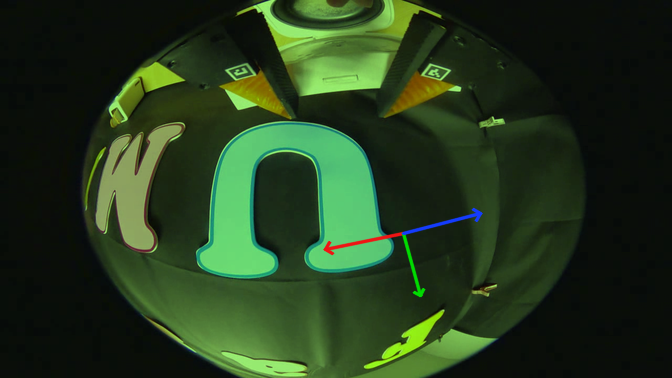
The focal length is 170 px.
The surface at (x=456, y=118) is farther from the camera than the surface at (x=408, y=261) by 158 mm.
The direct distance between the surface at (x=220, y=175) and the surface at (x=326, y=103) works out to 331 mm.
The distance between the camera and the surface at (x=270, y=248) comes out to 240 mm.
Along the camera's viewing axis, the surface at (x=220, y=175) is 245 mm out.
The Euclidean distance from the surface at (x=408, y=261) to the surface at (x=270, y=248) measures 285 mm.
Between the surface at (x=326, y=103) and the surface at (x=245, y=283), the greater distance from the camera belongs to the surface at (x=326, y=103).
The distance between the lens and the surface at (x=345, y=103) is 425 mm.
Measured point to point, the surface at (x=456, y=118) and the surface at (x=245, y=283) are 811 mm apart.
